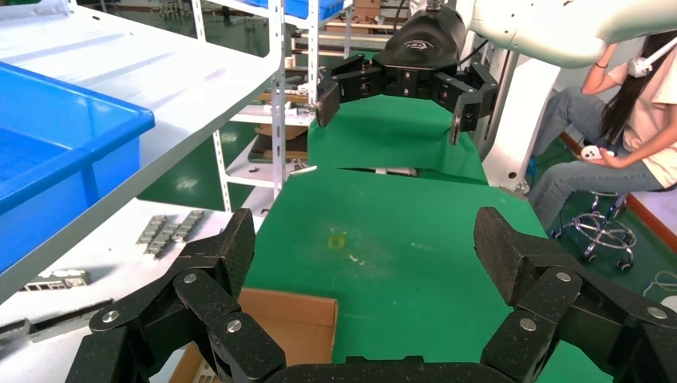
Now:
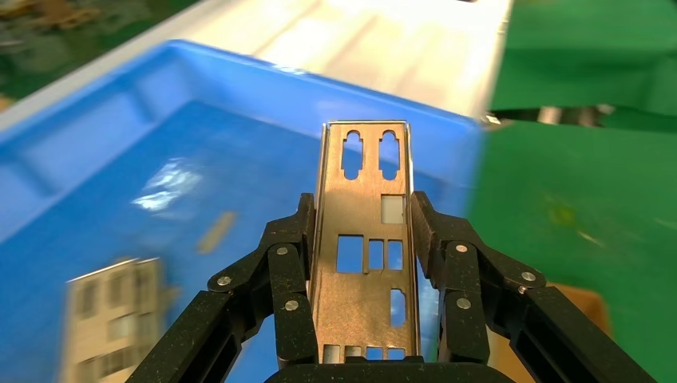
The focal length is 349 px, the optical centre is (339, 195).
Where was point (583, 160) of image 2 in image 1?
[366, 198]
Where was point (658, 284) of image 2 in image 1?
[399, 293]
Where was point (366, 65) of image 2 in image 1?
[121, 85]
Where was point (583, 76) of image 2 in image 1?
[397, 143]
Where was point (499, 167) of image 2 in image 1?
[295, 203]
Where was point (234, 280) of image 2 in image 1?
on the gripper
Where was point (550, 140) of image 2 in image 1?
[344, 182]
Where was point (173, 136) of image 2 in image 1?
out of view
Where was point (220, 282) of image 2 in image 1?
on the gripper
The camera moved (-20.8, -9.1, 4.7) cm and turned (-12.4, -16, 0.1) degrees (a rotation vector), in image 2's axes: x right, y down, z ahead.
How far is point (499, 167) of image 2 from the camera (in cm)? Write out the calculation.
Match in image 1: (295, 203)
Lens distortion: small
With the camera's turn undone = (295, 203) rotated by (12.4, 16, -0.1) degrees = (394, 126)
Parallax in x = 394 - 499 = -105 px
Pixels from centre = 394 - 339 = 55 px
Depth = (focal length * move right - pixels from centre * move ahead) / parallax = (349 * (-20.8) - 55 * 4.7) / (-105) = (-7259.2 - 258.5) / (-105) = -7517.7 / (-105) = 71.6 cm
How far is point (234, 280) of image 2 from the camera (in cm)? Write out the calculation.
Match in image 1: it moves with the camera, so can't triangulate
Depth by eye ≈ 10.8 cm
